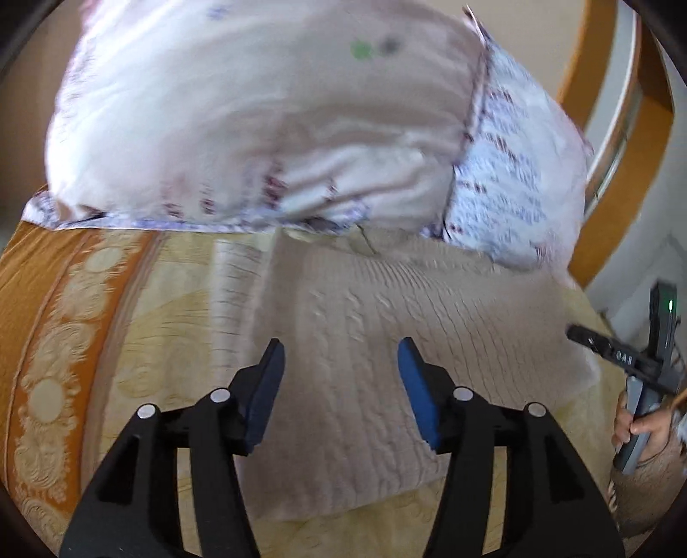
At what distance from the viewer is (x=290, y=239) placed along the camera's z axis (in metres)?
0.257

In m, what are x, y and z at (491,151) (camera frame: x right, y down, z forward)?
(0.213, -0.184, 0.299)

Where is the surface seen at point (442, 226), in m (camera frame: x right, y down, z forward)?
(0.140, -0.075, 0.345)

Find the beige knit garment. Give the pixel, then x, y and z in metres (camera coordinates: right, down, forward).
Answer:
[365,344], at (0.018, 0.049, 0.199)

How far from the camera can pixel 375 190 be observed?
0.865ft

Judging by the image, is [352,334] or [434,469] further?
[352,334]

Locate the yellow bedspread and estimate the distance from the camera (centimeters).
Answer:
(172, 292), 18.5 centimeters

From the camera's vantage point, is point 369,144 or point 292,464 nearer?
point 292,464

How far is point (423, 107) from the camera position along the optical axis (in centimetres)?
23.7

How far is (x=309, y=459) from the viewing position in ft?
0.406

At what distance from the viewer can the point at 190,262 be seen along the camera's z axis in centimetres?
21.4

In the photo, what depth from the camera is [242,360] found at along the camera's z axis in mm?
156

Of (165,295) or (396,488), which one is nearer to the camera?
(396,488)

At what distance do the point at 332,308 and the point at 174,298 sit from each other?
13.2cm

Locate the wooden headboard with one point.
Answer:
(601, 86)

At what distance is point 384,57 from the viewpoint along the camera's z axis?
18.4 cm

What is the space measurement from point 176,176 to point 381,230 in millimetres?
220

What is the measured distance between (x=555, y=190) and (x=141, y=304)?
570 millimetres

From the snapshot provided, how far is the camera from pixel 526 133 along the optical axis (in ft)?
0.950

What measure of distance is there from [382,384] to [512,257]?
32.1 cm
